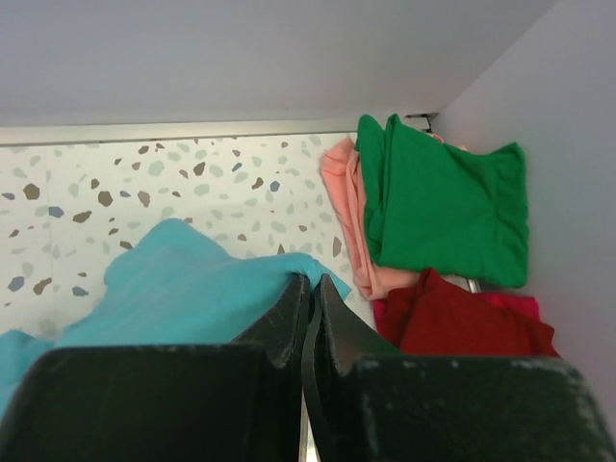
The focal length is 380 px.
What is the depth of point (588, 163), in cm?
42.6
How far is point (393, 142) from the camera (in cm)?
48.2
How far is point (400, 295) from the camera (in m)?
0.46
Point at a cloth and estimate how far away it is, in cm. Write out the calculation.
Pixel: (448, 207)
Edge pixels: (364, 186), (527, 214)
Apparent span = √((527 - 364)² + (214 - 186)²) = 165 px
Physical span ≈ 22.6 cm
Distance from the camera = focal length · physical span / apparent span = 380 · 22.6 / 165 = 52.0 cm
